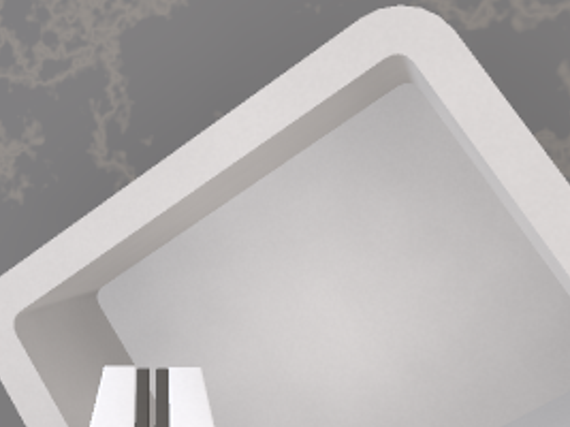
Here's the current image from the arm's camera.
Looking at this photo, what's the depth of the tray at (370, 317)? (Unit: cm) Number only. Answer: 17
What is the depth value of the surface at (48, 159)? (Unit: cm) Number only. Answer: 18
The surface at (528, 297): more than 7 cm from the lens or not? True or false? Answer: True
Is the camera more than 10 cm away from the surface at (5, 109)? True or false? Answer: True
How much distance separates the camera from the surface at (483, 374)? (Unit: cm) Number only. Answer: 17
